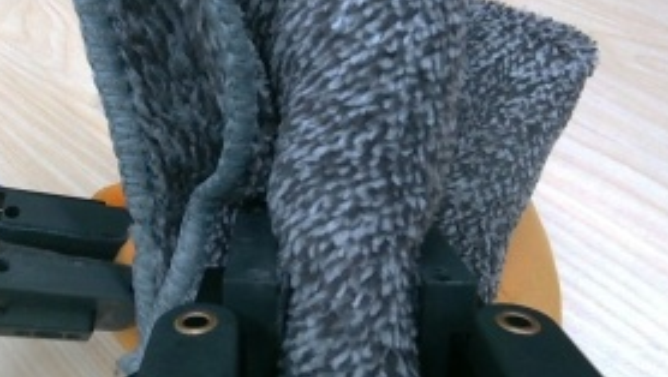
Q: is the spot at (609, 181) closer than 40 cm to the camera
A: yes
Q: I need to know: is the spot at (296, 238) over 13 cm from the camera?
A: no
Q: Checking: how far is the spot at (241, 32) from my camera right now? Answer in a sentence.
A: The distance from the camera to the spot at (241, 32) comes out to 8.1 cm.
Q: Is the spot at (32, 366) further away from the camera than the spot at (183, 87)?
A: yes
